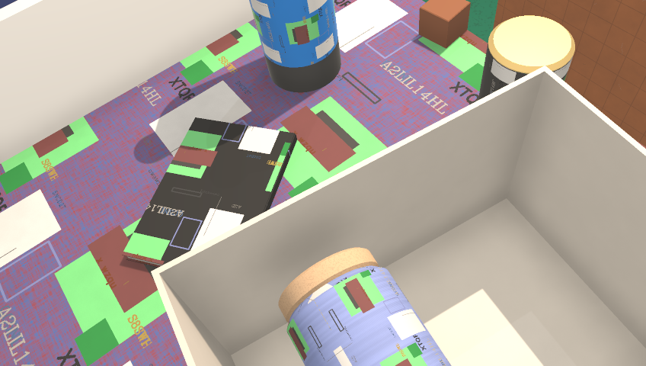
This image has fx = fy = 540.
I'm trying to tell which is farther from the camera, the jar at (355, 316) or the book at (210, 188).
book
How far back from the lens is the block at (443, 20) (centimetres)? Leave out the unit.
61.3
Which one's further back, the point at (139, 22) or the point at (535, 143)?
point at (139, 22)
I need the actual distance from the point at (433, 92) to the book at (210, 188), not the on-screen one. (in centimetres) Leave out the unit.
26.7
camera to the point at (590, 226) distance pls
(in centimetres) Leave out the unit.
41.7
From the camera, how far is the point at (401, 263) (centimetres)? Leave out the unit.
49.2
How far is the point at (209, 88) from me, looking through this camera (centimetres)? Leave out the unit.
65.3
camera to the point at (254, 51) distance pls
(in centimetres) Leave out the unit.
68.0
